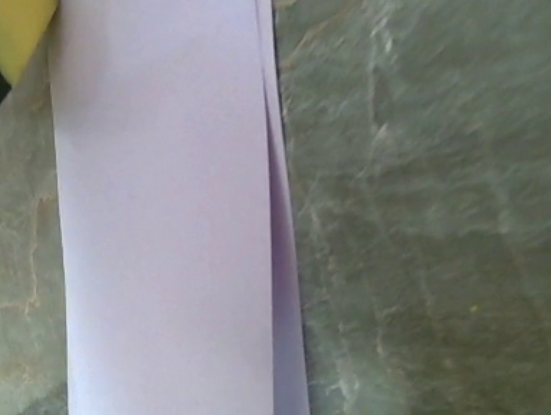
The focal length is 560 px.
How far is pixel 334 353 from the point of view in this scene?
0.344 ft

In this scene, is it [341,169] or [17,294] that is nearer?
[341,169]

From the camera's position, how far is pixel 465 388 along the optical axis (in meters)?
0.09

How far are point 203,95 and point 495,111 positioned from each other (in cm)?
6.5

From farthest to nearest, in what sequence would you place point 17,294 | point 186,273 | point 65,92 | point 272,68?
1. point 17,294
2. point 65,92
3. point 186,273
4. point 272,68

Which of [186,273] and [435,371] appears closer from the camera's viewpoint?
[435,371]

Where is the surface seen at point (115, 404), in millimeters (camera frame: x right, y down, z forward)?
(-52, 64, 176)

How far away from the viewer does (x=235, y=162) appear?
11.9 cm

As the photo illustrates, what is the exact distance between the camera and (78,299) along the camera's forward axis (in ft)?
0.61

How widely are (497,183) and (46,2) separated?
140mm

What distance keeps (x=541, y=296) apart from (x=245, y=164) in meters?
0.06

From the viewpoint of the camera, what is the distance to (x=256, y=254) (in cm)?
11.7

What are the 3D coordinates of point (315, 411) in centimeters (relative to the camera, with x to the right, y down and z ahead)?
(0.8, 4.0, 11.0)

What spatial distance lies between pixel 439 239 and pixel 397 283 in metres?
0.01

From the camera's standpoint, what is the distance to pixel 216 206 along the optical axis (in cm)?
12.5

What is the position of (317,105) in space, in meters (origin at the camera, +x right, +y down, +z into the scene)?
(0.007, -0.018, 0.101)

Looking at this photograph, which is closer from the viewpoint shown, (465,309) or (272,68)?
(465,309)

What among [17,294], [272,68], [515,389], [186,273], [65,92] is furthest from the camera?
[17,294]

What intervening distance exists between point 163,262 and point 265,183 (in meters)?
0.05

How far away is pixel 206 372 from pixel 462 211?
0.262 ft

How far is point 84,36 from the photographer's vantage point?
161 millimetres

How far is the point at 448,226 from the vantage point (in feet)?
0.28

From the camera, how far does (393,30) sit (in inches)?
3.48
